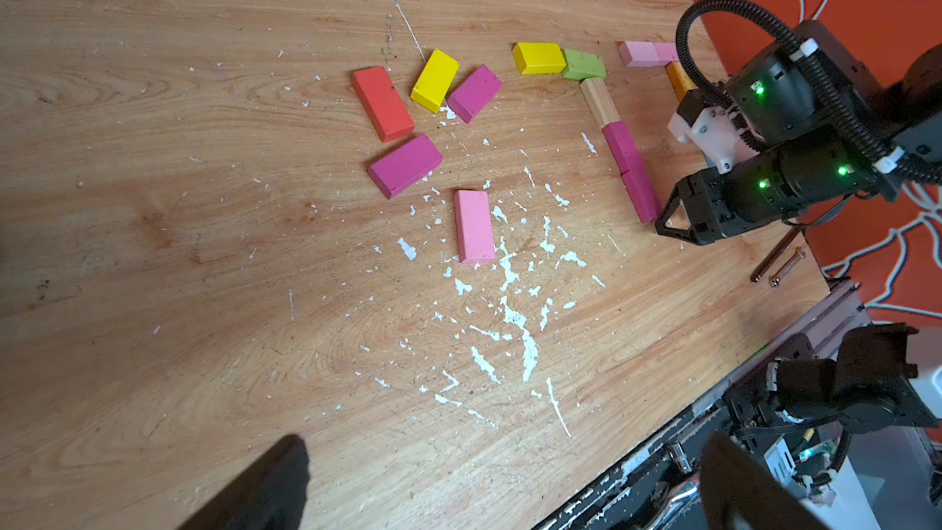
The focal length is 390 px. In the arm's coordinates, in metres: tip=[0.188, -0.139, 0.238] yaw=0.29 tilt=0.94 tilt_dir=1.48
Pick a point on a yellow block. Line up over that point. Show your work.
Yellow block: pixel (537, 57)
Going straight down, the gripper lands at: (362, 419)
Gap right in the picture ≈ 0.146 m
Gap up in the picture ≈ 0.350 m
Picture right, in the arm's axes = (cos(yaw), sin(yaw)) = (cos(0.29), sin(0.29)) = (0.958, 0.286)
Picture up, in the arm's axes = (-sin(yaw), cos(yaw)) = (-0.286, 0.958)
Move = gap right * picture right + gap up * picture up = 0.146 * (0.958, 0.286) + 0.350 * (-0.286, 0.958) = (0.040, 0.377) m
New position = tip + move = (0.188, -0.139) + (0.040, 0.377) = (0.228, 0.238) m
Length of the move = sqrt(0.040^2 + 0.377^2) = 0.379 m
Lined up before the move (within 0.02 m)? 0.379 >= 0.02, so no
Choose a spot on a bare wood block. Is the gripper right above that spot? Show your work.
Bare wood block: pixel (599, 101)
Going straight down, the gripper lands at: (362, 419)
Gap right in the picture ≈ 0.235 m
Gap up in the picture ≈ 0.326 m
Picture right, in the arm's axes = (cos(yaw), sin(yaw)) = (cos(0.29), sin(0.29)) = (0.958, 0.286)
Picture up, in the arm's axes = (-sin(yaw), cos(yaw)) = (-0.286, 0.958)
Move = gap right * picture right + gap up * picture up = 0.235 * (0.958, 0.286) + 0.326 * (-0.286, 0.958) = (0.132, 0.380) m
New position = tip + move = (0.188, -0.139) + (0.132, 0.380) = (0.320, 0.241) m
Length of the move = sqrt(0.132^2 + 0.380^2) = 0.402 m
Lined up (within 0.02 m)? 0.402 >= 0.02, so no
